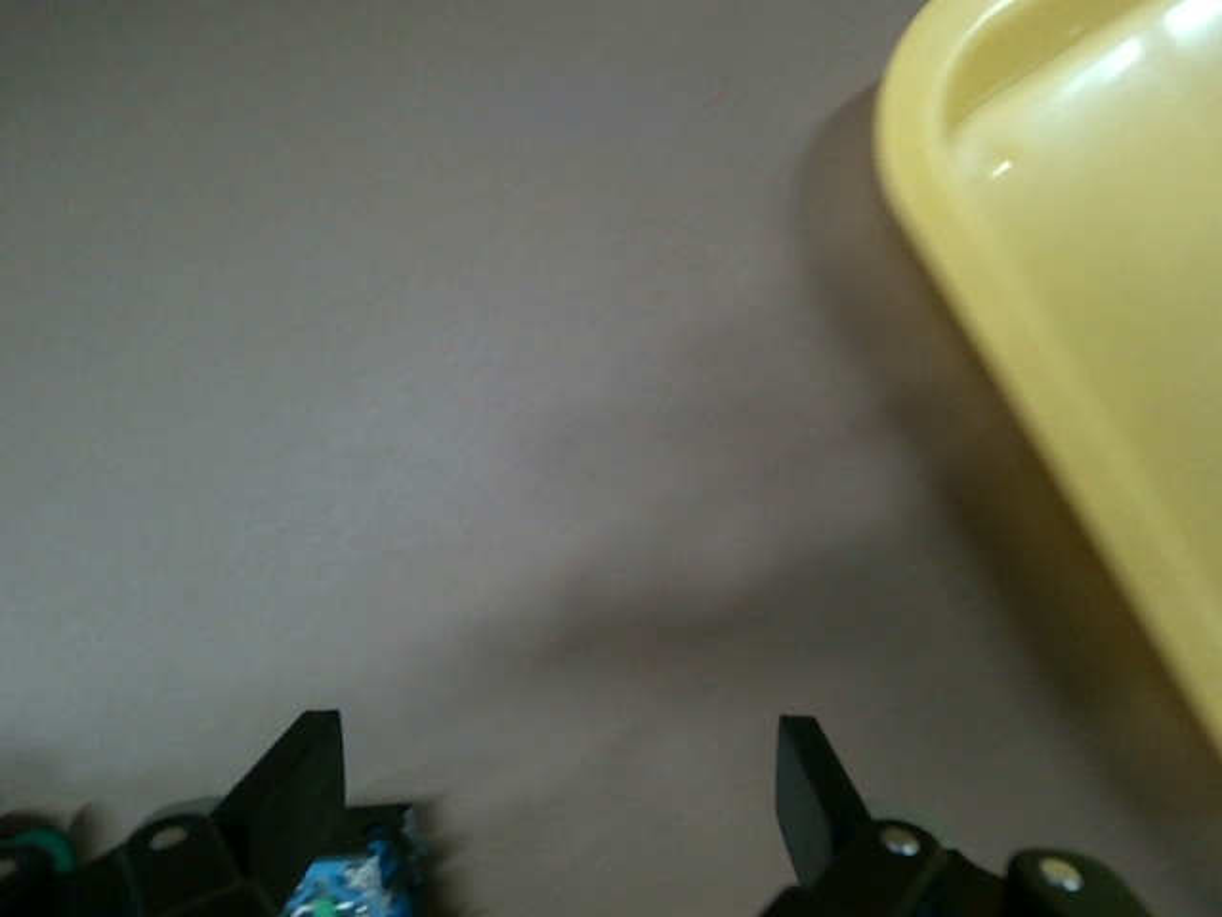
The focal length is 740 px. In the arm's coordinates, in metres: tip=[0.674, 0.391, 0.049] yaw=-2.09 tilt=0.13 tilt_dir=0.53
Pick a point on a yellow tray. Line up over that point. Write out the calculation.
Yellow tray: pixel (1051, 128)
Going straight down, the gripper lands at: (597, 654)
Gap right in the picture ≈ 0.124 m
Gap up in the picture ≈ 0.144 m
Picture right, in the arm's axes = (cos(yaw), sin(yaw)) = (cos(-2.09), sin(-2.09)) = (-0.496, -0.868)
Picture up, in the arm's axes = (-sin(yaw), cos(yaw)) = (0.868, -0.496)
Move = gap right × picture right + gap up × picture up = 0.124 × (-0.496, -0.868) + 0.144 × (0.868, -0.496) = (0.063, -0.179) m
Goal = tip + move = (0.674, 0.391) + (0.063, -0.179) = (0.737, 0.212) m
Length of the move = √(0.063² + (-0.179)²) = 0.190 m
Already lined up (within 0.02 m)? 0.190 ≥ 0.02, so no
